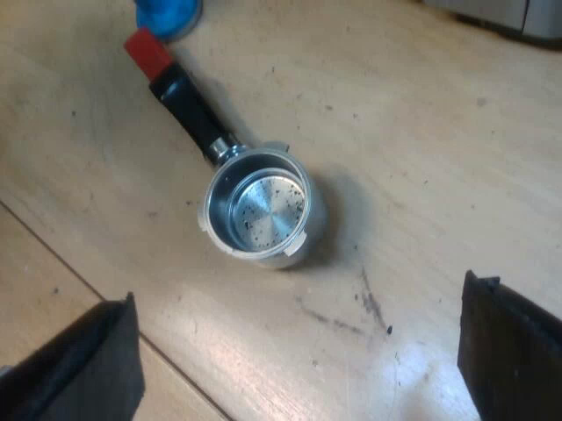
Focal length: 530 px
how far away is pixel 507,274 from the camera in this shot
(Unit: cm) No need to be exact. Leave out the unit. 25
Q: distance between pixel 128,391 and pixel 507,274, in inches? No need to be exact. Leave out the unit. 8
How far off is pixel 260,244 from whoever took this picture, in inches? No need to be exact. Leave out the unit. 11
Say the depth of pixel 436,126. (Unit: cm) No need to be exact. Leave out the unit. 29
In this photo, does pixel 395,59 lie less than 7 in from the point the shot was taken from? nope
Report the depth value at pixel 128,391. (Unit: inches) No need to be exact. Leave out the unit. 4
